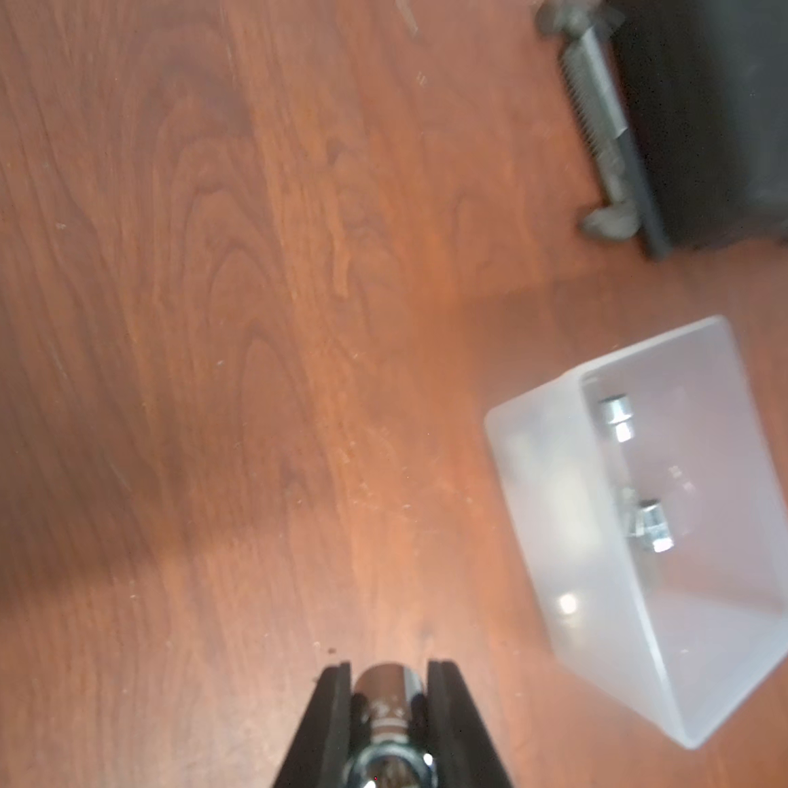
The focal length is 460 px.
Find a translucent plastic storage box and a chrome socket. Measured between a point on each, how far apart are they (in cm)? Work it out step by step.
Translucent plastic storage box: at (547, 508), depth ≈ 20.9 cm
Chrome socket: at (388, 706), depth ≈ 7.7 cm
Offset in the image plane ≈ 7.2 cm
Depth offset = 20.9 − 7.7 = 13.2 cm
Straight-line distance = √(offset in the image plane² + depth offset²) = √(7.2² + 13.2²) = 15.0 cm
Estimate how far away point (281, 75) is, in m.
0.224
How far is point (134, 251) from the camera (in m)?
0.185
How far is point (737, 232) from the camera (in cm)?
29.7
